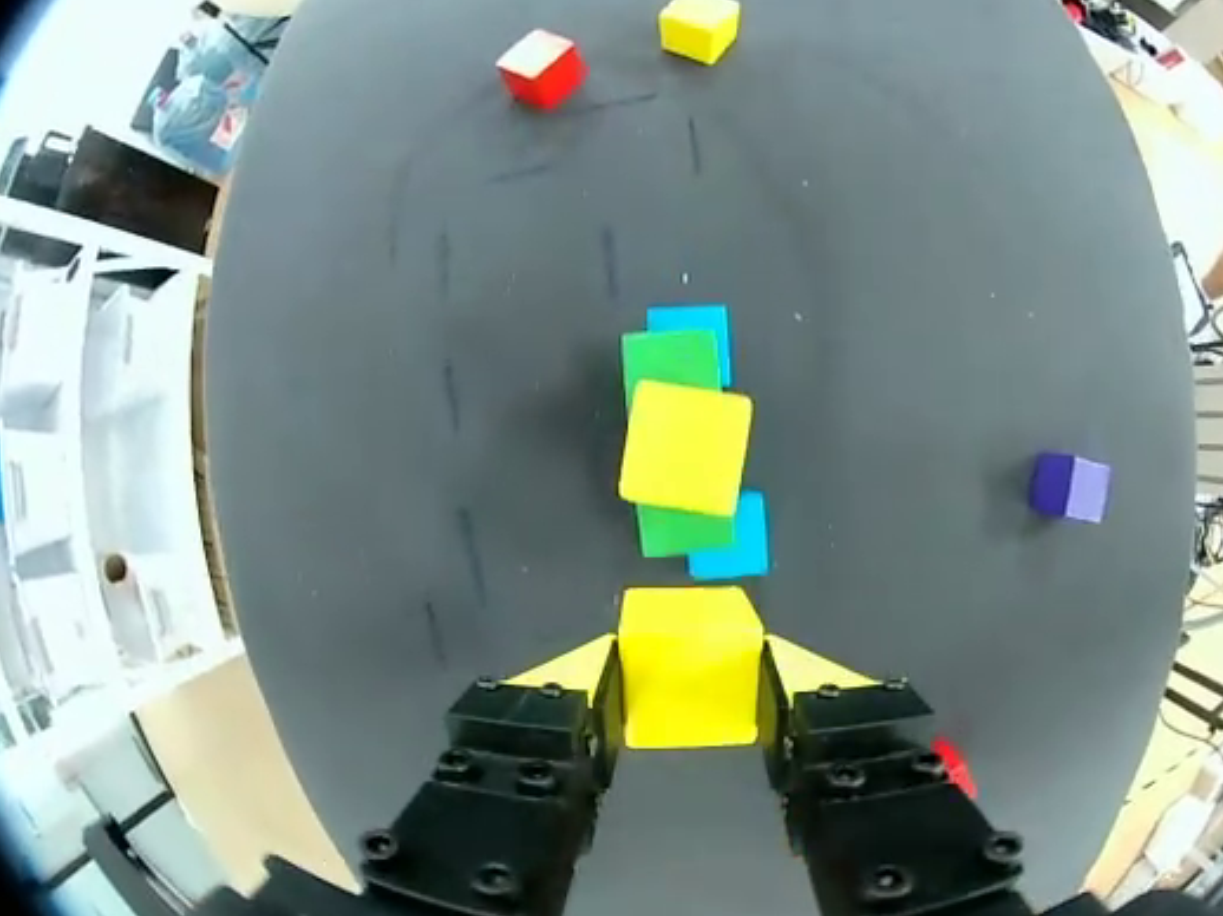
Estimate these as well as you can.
- If the image were flipped so that up becomes down, which side of the yellow cube @ [690, 433] would the purple cube @ [1073, 485] be on, left or right?
- Right.
- Which side of the blue cube @ [747, 560] is the inner side, facing the red cube @ [541, 67], in the image, right or left?
- Left.
- Horizontally in the camera view, the space between the purple cube @ [1073, 485] and the yellow cube @ [690, 433] lies on which side of the yellow cube @ [690, 433], right or left?
- Right.
